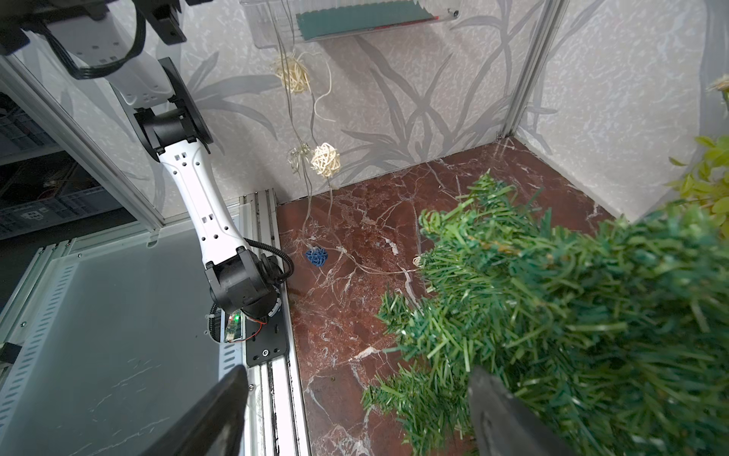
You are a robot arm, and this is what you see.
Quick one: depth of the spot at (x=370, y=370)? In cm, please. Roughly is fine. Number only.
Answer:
41
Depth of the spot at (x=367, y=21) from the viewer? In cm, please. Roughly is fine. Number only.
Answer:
41
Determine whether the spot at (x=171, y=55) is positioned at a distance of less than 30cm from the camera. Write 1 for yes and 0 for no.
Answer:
0
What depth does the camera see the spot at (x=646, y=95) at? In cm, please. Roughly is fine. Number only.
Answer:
48
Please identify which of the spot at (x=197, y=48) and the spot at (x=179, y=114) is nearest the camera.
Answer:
spot at (x=179, y=114)
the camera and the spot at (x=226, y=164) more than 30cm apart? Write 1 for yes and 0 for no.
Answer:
1
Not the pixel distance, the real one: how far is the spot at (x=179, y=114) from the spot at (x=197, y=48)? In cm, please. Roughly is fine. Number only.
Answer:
15
